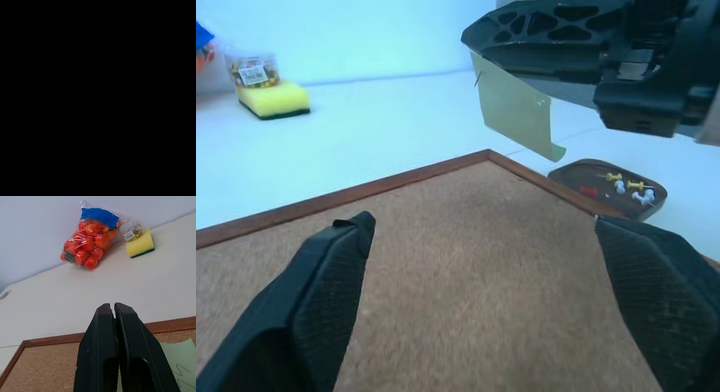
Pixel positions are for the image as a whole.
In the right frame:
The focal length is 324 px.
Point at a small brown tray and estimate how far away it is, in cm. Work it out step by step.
Position in the image: (573, 174)
Opposite edges: (569, 163), (658, 208)
Apparent span = √((658 - 569)² + (208 - 163)²) = 100 px
Real span ≈ 9.1 cm
Depth = focal length × real span / apparent span = 324 × 9.1 / 100 = 29.5 cm
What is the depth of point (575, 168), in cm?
32.3
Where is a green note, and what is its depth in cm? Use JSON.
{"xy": [516, 106], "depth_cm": 16.2}
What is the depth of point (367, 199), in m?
0.25
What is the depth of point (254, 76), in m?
0.41
